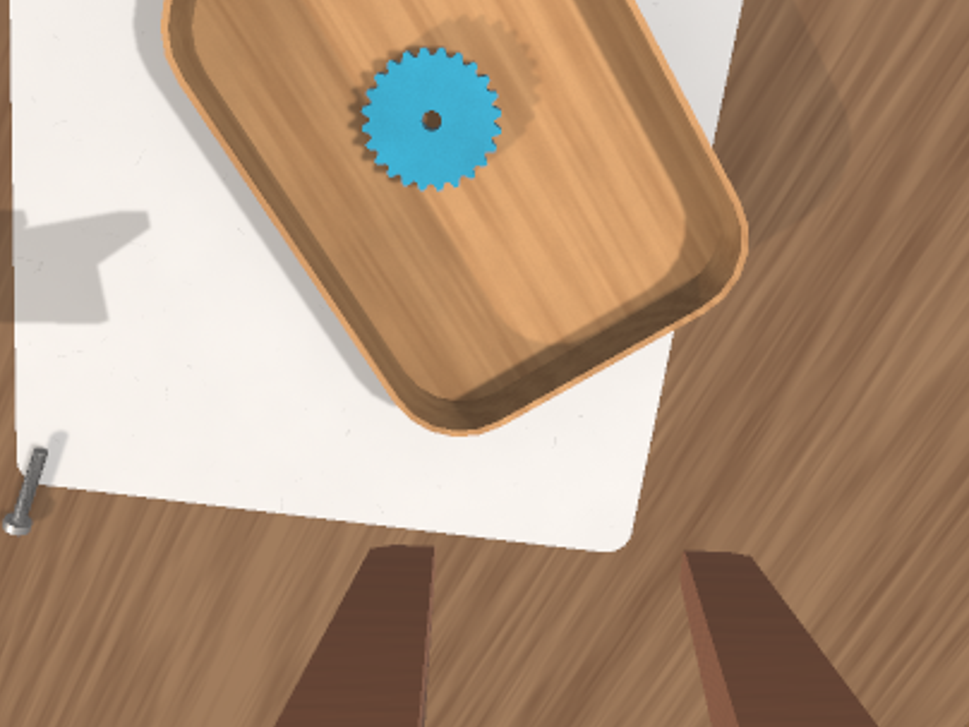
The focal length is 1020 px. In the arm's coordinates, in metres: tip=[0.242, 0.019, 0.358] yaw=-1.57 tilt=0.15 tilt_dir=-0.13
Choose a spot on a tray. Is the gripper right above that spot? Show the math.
Tray: at (548, 209)
Where the gripper would land: (498, 199)
Error right in the picture: about 0.019 m
Error up in the picture: about -0.004 m
Picture right, in the arm's axes = (cos(yaw), sin(yaw)) = (cos(-1.57), sin(-1.57)) = (0.001, -1.000)
Picture up, in the arm's axes = (-sin(yaw), cos(yaw)) = (1.000, 0.001)
Move = error right * picture right + error up * picture up = 0.019 * (0.001, -1.000) + (-0.004) * (1.000, 0.001) = (-0.004, -0.019) m
New position = tip + move = (0.242, 0.019) + (-0.004, -0.019) = (0.238, 0.000) m
Distance to move = sqrt((-0.004)^2 + (-0.019)^2) = 0.019 m
Lined up (within 0.02 m)? 0.019 < 0.02, so yes
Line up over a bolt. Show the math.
Bolt: at (27, 493)
Where the gripper would land: (498, 199)
Error right in the picture: about -0.194 m
Error up in the picture: about -0.123 m
Picture right, in the arm's axes = (cos(yaw), sin(yaw)) = (cos(-1.57), sin(-1.57)) = (0.001, -1.000)
Picture up, in the arm's axes = (-sin(yaw), cos(yaw)) = (1.000, 0.001)
Move = error right * picture right + error up * picture up = -0.194 * (0.001, -1.000) + (-0.123) * (1.000, 0.001) = (-0.123, 0.194) m
New position = tip + move = (0.242, 0.019) + (-0.123, 0.194) = (0.119, 0.213) m
Distance to move = sqrt((-0.123)^2 + 0.194^2) = 0.230 m
Lined up already (within 0.02 m)? 0.230 >= 0.02, so no
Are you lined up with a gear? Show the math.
Gear: at (408, 128)
Where the gripper would land: (498, 199)
Error right in the picture: about -0.033 m
Error up in the picture: about 0.027 m
Picture right, in the arm's axes = (cos(yaw), sin(yaw)) = (cos(-1.57), sin(-1.57)) = (0.001, -1.000)
Picture up, in the arm's axes = (-sin(yaw), cos(yaw)) = (1.000, 0.001)
Move = error right * picture right + error up * picture up = -0.033 * (0.001, -1.000) + 0.027 * (1.000, 0.001) = (0.027, 0.033) m
New position = tip + move = (0.242, 0.019) + (0.027, 0.033) = (0.269, 0.052) m
Distance to move = sqrt(0.027^2 + 0.033^2) = 0.043 m
Lined up (within 0.02 m)? 0.043 >= 0.02, so no
